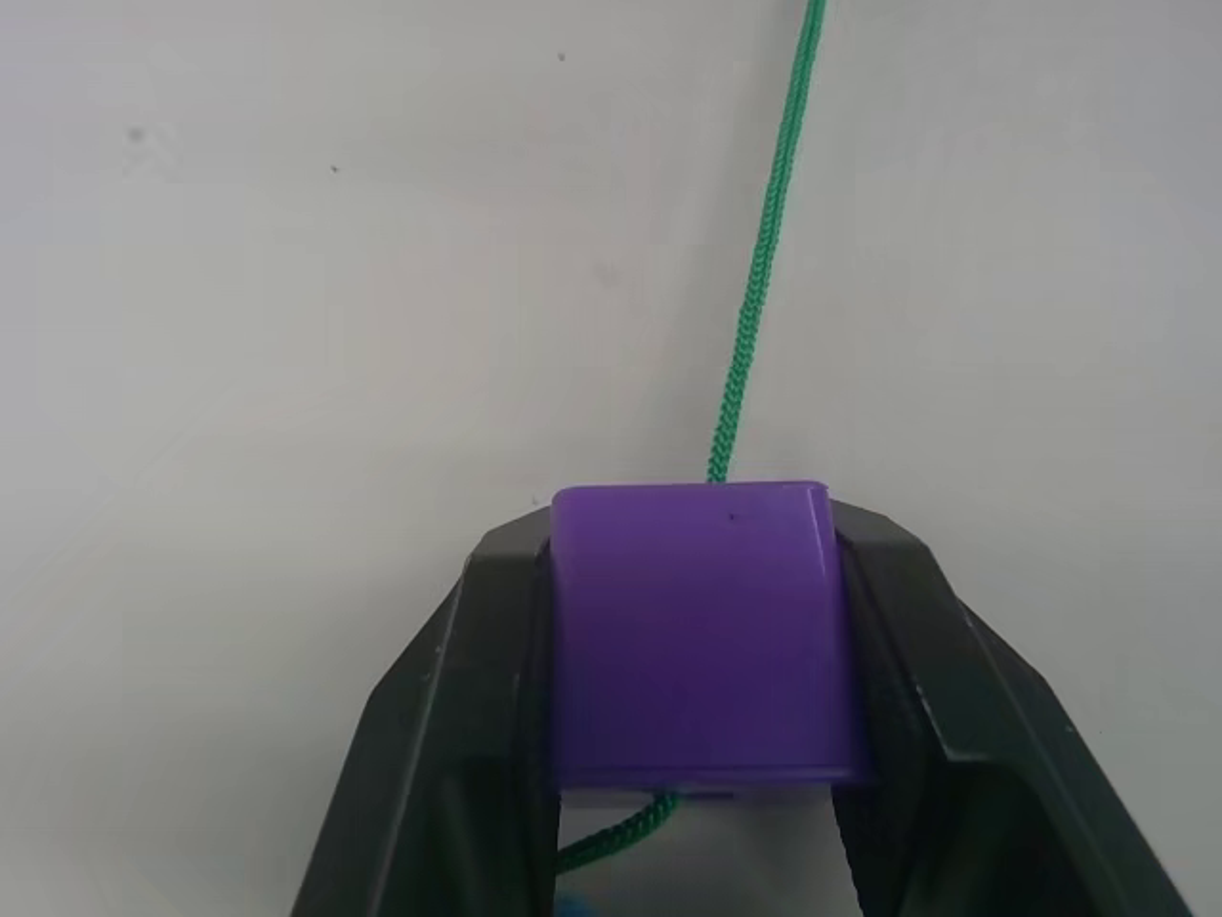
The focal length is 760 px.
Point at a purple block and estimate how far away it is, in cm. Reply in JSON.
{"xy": [707, 654], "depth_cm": 7.2}
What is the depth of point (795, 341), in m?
0.11
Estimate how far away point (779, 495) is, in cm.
7.7
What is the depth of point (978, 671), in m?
0.06
